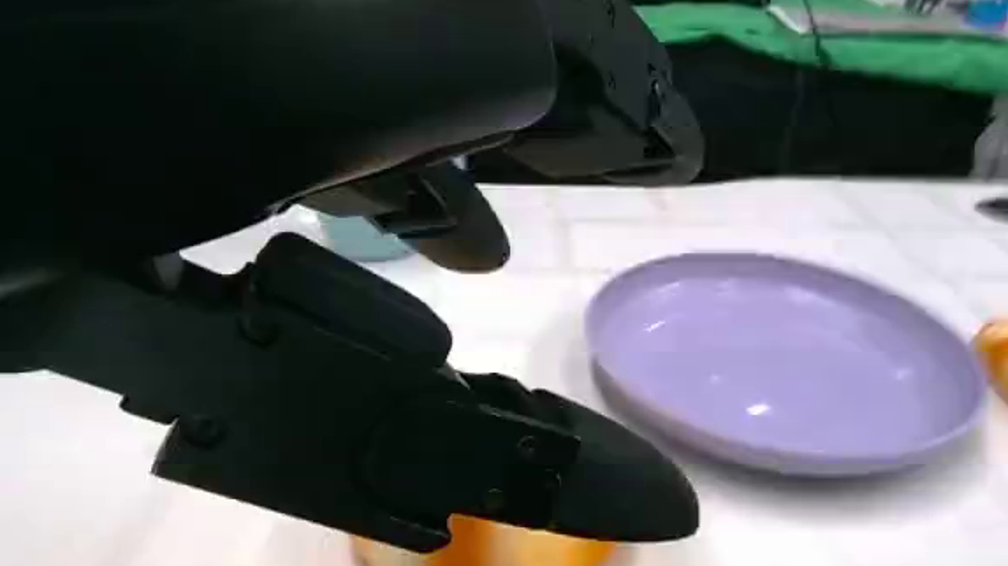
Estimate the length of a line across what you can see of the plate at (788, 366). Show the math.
Physical size ≈ 18.8 cm
Edge pixels: (586, 324), (982, 407)
Size in the image = √((982 - 586)² + (407 - 324)²) = 405 px
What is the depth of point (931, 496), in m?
0.294
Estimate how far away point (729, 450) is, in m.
0.286
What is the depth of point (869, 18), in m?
1.014
